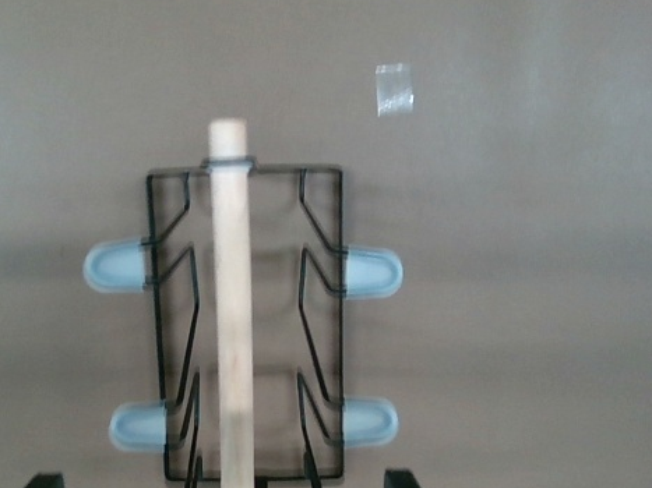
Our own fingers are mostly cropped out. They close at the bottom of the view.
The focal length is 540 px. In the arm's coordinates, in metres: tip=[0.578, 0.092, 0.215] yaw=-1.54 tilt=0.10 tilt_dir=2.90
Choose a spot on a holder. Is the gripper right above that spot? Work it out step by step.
Holder: pixel (373, 273)
Going straight down, the gripper lands at: (237, 421)
Offset right in the picture ≈ 0.058 m
Offset up in the picture ≈ 0.048 m
Picture right, in the arm's axes = (cos(yaw), sin(yaw)) = (cos(-1.54), sin(-1.54)) = (0.031, -1.000)
Picture up, in the arm's axes = (-sin(yaw), cos(yaw)) = (1.000, 0.031)
Move = offset right × picture right + offset up × picture up = 0.058 × (0.031, -1.000) + 0.048 × (1.000, 0.031) = (0.050, -0.057) m
New position = tip + move = (0.578, 0.092) + (0.050, -0.057) = (0.628, 0.035) m
Distance to move = √(0.050² + (-0.057)²) = 0.076 m
Lined up (within 0.02 m)? 0.076 ≥ 0.02, so no
